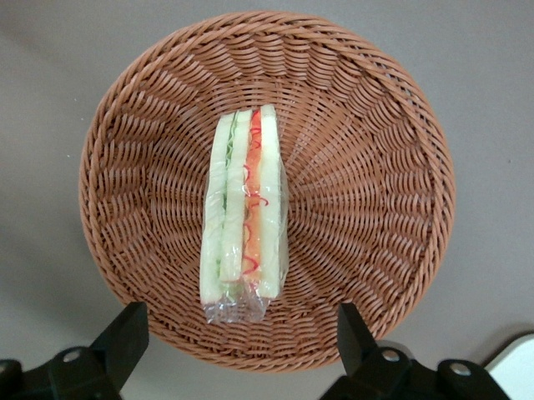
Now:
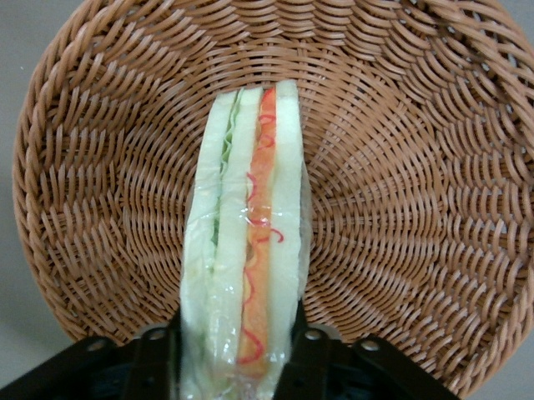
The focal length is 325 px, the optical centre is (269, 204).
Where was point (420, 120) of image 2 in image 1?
[362, 128]
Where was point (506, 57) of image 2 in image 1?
[404, 90]
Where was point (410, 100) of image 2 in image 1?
[353, 115]
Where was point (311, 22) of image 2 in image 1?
[283, 66]
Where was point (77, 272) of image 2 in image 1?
[120, 247]
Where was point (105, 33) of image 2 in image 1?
[148, 78]
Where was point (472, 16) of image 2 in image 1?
[381, 65]
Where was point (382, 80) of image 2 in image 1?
[334, 102]
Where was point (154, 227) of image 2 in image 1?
[175, 213]
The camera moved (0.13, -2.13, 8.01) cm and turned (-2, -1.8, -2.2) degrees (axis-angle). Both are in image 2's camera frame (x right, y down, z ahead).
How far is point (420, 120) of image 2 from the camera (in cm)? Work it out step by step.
Match in image 1: (362, 128)
Lens distortion: small
Without the rotation = (362, 128) rotated by (2, 1.8, 2.2) degrees = (377, 119)
Parallax in x = 377 − 420 = -43 px
Pixels from centre = 377 − 269 = 108 px
Depth = (focal length × move right − pixels from centre × move ahead) ÷ parallax = (325 × 0.13 − 108 × 8.01) ÷ (-43) = (42.25 − 865.08) ÷ (-43) = -822.83 ÷ (-43) = 19.1 cm
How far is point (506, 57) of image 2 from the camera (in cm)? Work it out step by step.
Match in image 1: (404, 90)
Lens distortion: small
Without the rotation = (404, 90) rotated by (2, 1.8, 2.2) degrees = (423, 81)
Parallax in x = 423 − 506 = -83 px
Pixels from centre = 423 − 269 = 154 px
Depth = (focal length × move right − pixels from centre × move ahead) ÷ parallax = (325 × 0.13 − 154 × 8.01) ÷ (-83) = (42.25 − 1233.54) ÷ (-83) = -1191.29 ÷ (-83) = 14.4 cm
